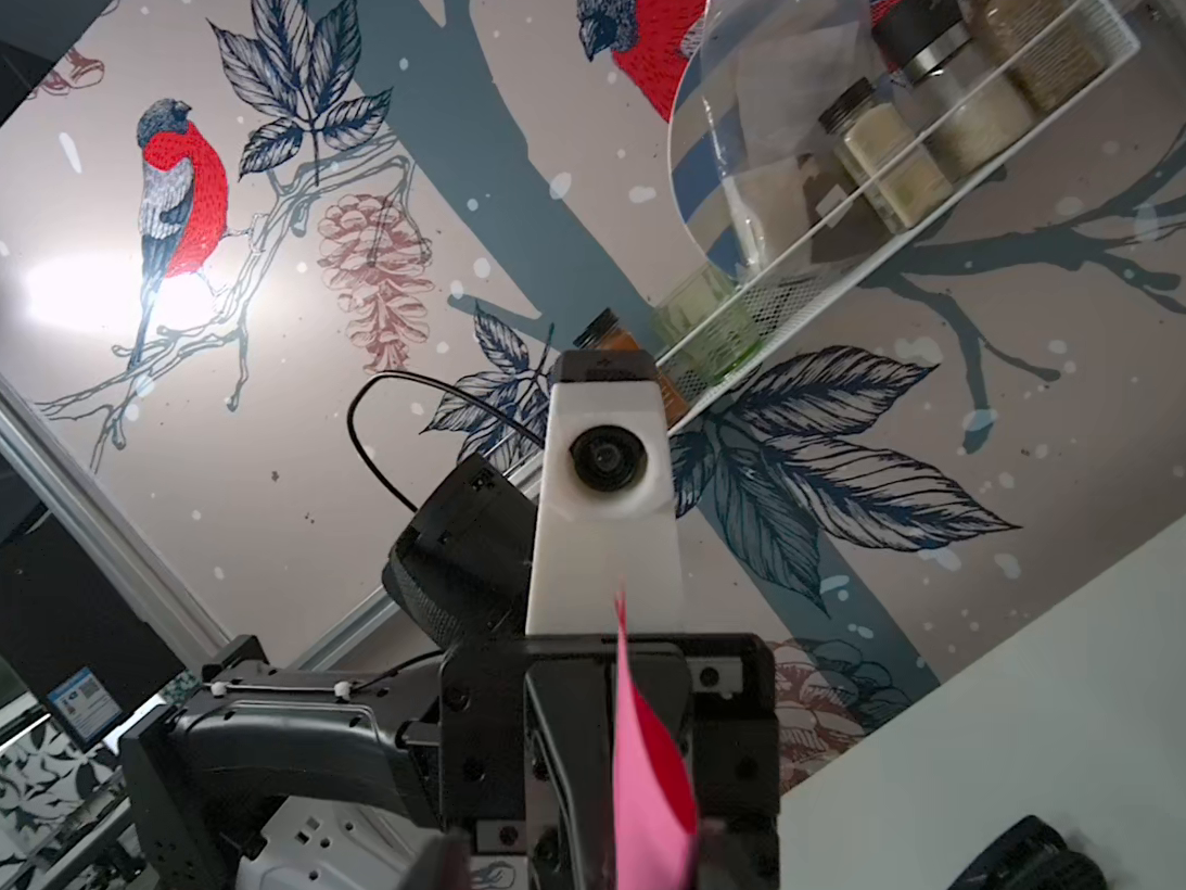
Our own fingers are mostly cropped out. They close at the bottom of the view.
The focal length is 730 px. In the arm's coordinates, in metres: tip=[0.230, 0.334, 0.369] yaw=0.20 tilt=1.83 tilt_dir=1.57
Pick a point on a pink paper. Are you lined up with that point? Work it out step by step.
Pink paper: at (649, 775)
Spot straight below the gripper: below the picture
Offset right in the picture ≈ 0.014 m
Offset up in the picture ≈ 0.007 m
Picture right, in the arm's axes = (cos(yaw), sin(yaw)) = (cos(0.20), sin(0.20)) = (0.980, 0.199)
Picture up, in the arm's axes = (-sin(yaw), cos(yaw)) = (-0.199, 0.980)
Move = offset right · picture right + offset up · picture up = 0.014 · (0.980, 0.199) + 0.007 · (-0.199, 0.980) = (0.012, 0.010) m
New position = tip + move = (0.230, 0.334) + (0.012, 0.010) = (0.242, 0.344) m
Distance to move = √(0.012² + 0.010²) = 0.016 m
Lined up (within 0.02 m)? 0.016 < 0.02, so yes
